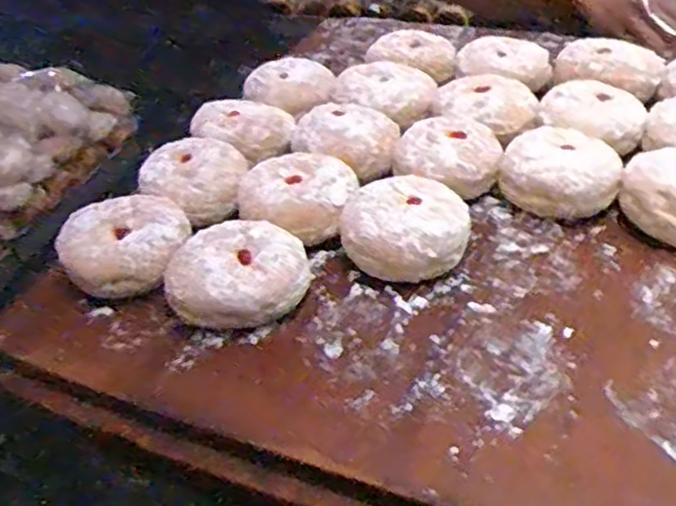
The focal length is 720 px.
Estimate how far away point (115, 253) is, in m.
0.481
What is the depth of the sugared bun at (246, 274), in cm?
46.9
